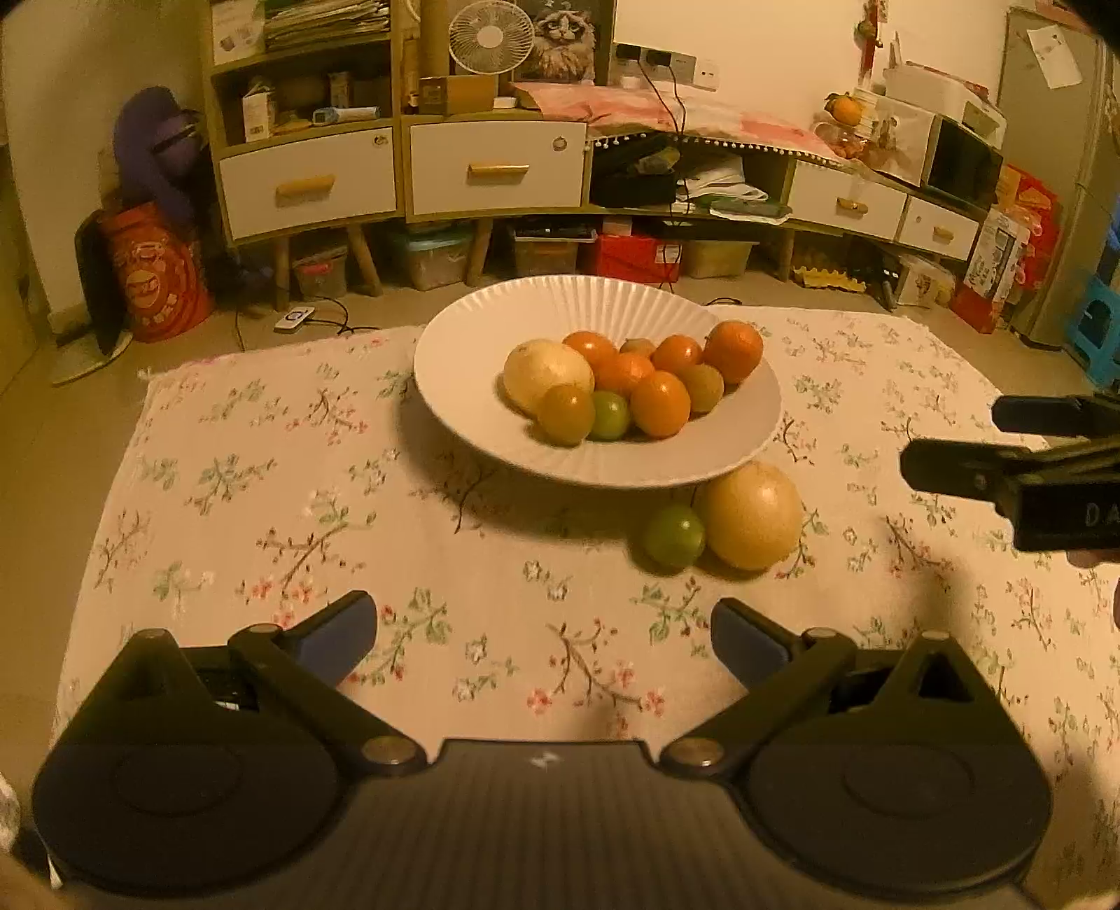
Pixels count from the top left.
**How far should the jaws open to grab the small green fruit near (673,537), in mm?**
approx. 28 mm

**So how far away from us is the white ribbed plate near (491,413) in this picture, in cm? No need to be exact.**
approx. 27 cm

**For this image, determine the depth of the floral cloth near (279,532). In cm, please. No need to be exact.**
approx. 23 cm

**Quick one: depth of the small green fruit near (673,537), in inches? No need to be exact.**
approx. 9 in

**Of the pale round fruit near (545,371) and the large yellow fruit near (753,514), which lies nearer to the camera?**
the large yellow fruit

